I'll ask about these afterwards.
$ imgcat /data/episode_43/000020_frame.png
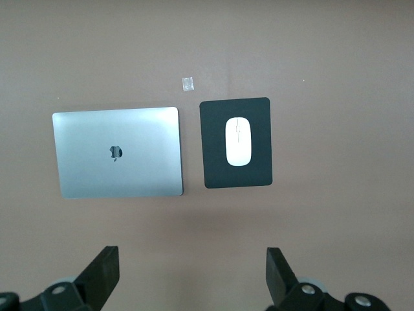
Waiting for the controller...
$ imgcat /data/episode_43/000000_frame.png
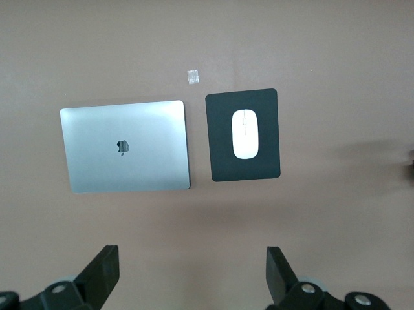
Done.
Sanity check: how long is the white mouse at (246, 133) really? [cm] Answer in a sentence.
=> Measured along its longest side, the white mouse at (246, 133) is about 11.2 centimetres.
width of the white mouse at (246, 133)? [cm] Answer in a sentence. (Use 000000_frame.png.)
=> To fit around the white mouse at (246, 133), the fingers should spread 6.0 centimetres.
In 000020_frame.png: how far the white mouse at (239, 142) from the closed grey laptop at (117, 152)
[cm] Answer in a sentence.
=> The direct distance between the white mouse at (239, 142) and the closed grey laptop at (117, 152) works out to 29.1 centimetres.
